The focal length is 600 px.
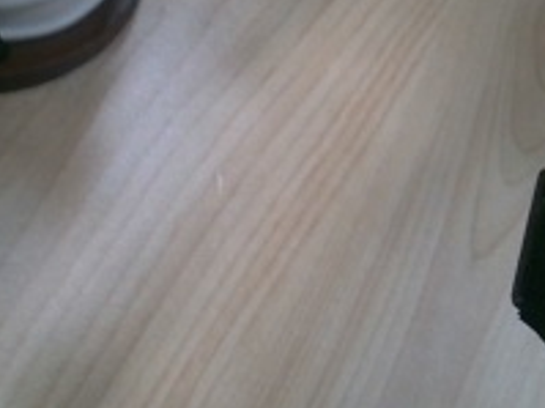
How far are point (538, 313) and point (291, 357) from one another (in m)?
0.095

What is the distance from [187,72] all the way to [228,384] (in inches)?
3.88

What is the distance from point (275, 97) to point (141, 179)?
0.054 metres

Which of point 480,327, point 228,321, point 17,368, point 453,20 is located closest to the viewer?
point 17,368

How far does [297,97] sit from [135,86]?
0.054 m

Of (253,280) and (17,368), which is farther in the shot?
(253,280)

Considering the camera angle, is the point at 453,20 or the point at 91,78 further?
the point at 453,20

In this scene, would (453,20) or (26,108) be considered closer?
(26,108)

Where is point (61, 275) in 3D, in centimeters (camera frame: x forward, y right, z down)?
(16.0, -5.9, 2.0)

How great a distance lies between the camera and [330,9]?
220mm

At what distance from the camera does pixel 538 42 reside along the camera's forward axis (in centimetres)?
24.1

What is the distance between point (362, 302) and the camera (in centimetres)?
18.4

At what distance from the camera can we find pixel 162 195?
177 millimetres

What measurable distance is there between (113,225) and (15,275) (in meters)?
0.031

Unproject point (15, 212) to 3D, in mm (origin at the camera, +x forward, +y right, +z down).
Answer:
(161, -74, 3)

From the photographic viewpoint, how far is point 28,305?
0.507 feet

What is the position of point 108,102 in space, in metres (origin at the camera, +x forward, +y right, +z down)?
(0.182, -0.052, -0.032)

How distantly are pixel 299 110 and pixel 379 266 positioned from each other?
5.6 centimetres

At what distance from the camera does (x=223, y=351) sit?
167 mm

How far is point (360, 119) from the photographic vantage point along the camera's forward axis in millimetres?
207

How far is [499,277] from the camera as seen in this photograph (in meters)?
0.200

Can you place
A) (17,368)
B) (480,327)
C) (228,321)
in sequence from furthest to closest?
(480,327)
(228,321)
(17,368)

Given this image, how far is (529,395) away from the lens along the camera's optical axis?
18.9cm
